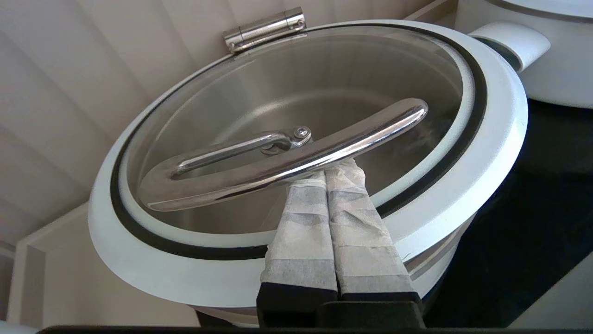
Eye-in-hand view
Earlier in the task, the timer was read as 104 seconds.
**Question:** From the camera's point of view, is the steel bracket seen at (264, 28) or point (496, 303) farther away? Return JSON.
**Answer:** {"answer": "steel bracket seen at (264, 28)"}

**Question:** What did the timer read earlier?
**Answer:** The timer read 104 seconds.

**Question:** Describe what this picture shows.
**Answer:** A gripper with tape-wrapped fingers is at the shiny metal handle of a round, see-through lid with a pale rim, on a pale container with another white vessel nearby.

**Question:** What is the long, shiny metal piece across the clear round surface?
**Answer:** It is the handle of a lid.

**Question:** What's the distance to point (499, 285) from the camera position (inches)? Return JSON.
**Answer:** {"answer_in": 11.1}

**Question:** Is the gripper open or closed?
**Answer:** The gripper is closed, with its two fingers together.

